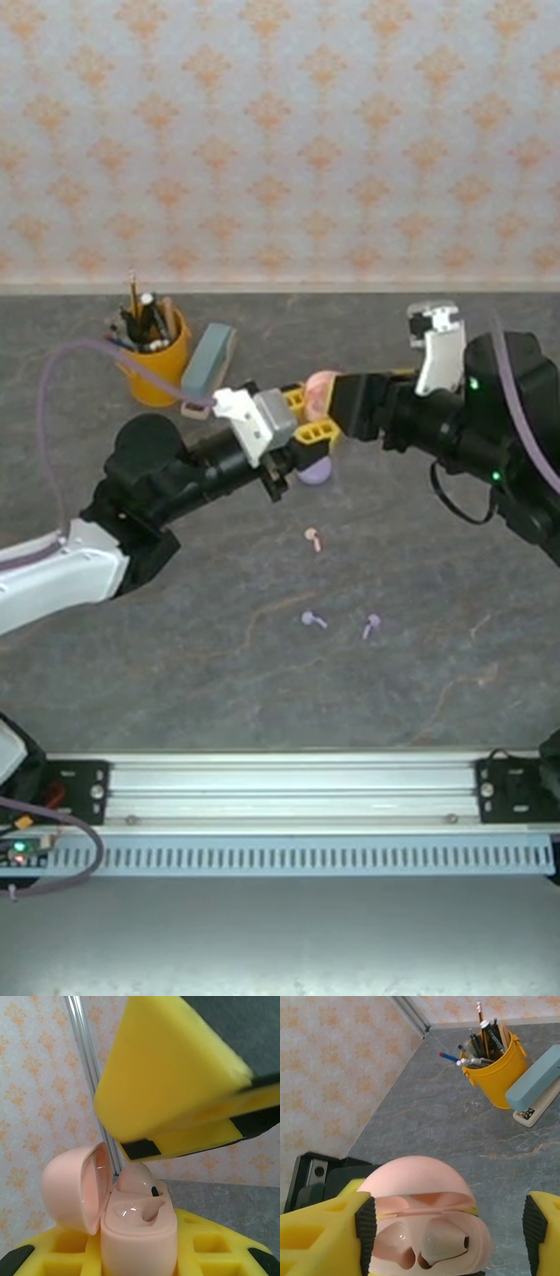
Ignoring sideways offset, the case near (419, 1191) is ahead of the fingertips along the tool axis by 0.3 in.
